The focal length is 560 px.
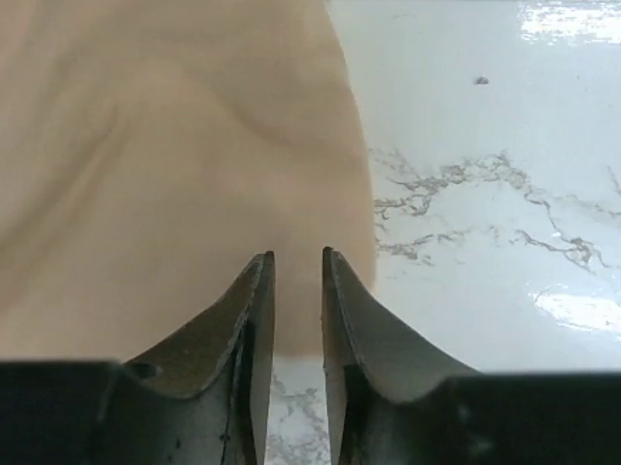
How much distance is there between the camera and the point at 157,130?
213 mm

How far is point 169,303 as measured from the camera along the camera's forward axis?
21.9 centimetres

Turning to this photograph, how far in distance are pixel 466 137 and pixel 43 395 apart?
0.180 meters

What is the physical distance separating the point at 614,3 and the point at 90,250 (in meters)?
0.207

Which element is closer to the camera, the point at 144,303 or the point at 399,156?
the point at 399,156

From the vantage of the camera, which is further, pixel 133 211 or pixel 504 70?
pixel 133 211

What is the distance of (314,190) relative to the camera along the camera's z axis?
0.203 metres

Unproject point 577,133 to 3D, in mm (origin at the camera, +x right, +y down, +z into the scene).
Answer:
(89, -33, 185)

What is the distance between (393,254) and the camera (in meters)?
0.205

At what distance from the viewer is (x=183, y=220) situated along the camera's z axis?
213mm

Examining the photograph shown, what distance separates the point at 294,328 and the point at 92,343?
8.3 cm

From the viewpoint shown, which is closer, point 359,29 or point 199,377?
point 199,377

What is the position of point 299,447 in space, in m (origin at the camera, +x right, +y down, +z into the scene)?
(-0.005, 0.084, 0.225)

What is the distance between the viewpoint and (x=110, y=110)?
0.701 ft

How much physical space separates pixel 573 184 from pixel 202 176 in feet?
0.431

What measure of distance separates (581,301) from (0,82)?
0.762 ft

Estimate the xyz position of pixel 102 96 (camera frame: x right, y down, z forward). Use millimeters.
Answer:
(-81, -53, 213)

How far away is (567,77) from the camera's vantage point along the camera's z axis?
0.600 feet

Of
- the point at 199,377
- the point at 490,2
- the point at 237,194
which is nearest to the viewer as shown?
the point at 199,377

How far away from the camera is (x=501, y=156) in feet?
0.628

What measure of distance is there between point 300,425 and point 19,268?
0.129 meters

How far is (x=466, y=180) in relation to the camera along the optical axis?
19.5 centimetres

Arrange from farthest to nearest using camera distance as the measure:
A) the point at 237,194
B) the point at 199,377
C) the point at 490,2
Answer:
1. the point at 237,194
2. the point at 490,2
3. the point at 199,377
